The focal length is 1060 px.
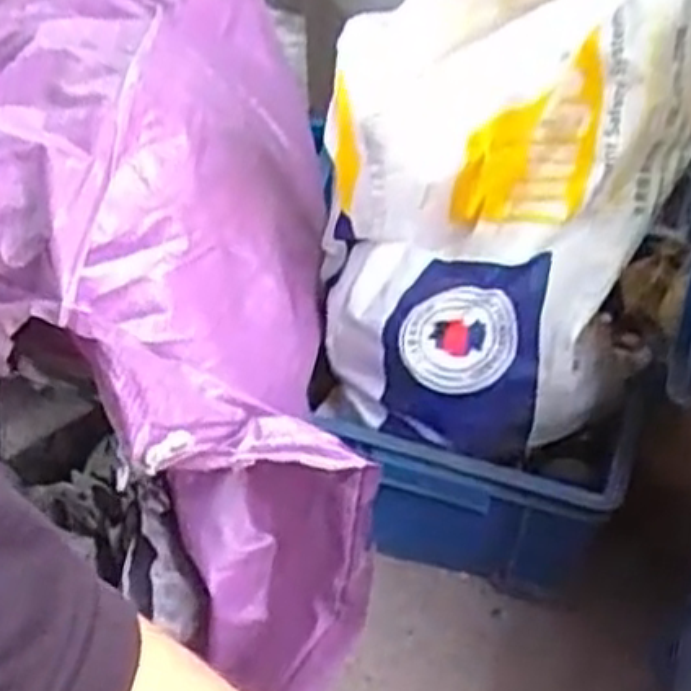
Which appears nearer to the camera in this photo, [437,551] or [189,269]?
[189,269]

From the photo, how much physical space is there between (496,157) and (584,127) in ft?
0.204

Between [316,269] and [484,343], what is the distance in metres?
0.165

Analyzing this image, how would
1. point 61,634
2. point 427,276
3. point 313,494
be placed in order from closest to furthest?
1. point 61,634
2. point 313,494
3. point 427,276

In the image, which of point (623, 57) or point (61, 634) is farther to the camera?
point (623, 57)

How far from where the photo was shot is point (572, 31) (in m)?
0.687

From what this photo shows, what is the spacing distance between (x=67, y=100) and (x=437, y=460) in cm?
39.3

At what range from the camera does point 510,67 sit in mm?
722

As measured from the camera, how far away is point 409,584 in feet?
3.034

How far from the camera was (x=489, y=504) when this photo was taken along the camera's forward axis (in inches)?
33.27

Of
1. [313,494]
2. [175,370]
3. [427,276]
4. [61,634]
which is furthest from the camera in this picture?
[427,276]

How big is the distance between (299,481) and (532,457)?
278 millimetres

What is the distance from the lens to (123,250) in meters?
0.645

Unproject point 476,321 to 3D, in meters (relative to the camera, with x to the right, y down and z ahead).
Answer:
(0.099, -0.017, 0.823)

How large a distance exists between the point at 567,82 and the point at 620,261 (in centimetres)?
13.3

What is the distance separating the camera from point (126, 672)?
0.726ft

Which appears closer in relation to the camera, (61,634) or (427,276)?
(61,634)

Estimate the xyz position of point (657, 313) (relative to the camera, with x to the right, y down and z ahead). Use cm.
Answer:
(25.3, -2.4, 90.0)

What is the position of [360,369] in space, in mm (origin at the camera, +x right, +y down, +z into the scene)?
(12, 20, 891)

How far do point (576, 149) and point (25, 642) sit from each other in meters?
0.650

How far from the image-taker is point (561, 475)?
86.1cm

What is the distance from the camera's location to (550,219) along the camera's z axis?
0.781 metres

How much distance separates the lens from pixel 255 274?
732mm
